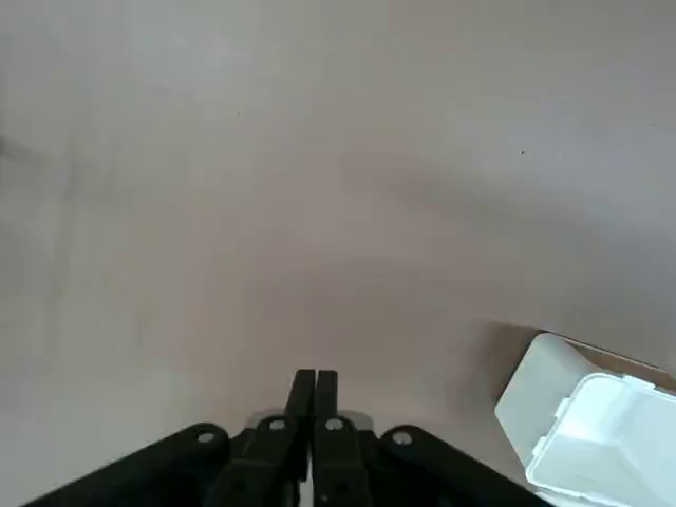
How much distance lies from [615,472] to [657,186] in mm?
349

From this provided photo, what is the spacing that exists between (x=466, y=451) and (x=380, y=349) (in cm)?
20.8

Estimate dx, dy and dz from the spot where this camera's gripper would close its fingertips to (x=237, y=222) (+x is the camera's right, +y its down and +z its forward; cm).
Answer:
(-10.4, -9.1, 29.2)

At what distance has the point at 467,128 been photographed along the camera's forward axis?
0.42m

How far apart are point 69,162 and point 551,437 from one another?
0.57 m

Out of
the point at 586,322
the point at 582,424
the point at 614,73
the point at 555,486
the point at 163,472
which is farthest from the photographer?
the point at 582,424

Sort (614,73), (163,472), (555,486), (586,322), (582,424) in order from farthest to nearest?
(582,424) > (586,322) > (555,486) > (614,73) > (163,472)

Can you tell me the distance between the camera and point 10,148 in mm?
415

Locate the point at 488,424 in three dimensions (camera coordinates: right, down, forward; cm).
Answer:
(20.1, 22.2, 55.0)

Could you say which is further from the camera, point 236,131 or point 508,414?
point 508,414

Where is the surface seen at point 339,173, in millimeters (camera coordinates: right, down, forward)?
(0, -90, 434)

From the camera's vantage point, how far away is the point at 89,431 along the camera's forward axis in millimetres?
536

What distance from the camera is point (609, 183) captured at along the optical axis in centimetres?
44.5

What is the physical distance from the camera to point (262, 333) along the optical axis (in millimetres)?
495

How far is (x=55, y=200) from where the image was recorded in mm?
434

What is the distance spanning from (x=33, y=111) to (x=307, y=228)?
0.972 feet

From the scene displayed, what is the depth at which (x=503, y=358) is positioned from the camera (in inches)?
20.33

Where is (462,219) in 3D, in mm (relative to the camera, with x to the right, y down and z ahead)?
(136, -45, 454)

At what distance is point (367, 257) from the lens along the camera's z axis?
46.6 centimetres

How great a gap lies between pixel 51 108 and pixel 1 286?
0.22 meters

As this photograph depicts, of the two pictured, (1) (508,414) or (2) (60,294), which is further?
(1) (508,414)

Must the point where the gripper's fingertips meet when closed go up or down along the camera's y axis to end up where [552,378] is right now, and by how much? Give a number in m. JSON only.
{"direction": "down", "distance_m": 0.080}

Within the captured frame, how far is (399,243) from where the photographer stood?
0.46m

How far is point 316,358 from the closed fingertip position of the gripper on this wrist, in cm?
36.1

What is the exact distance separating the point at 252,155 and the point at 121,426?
39.7 centimetres

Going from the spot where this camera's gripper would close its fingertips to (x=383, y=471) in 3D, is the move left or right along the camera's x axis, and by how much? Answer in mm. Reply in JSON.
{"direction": "right", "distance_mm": 19}
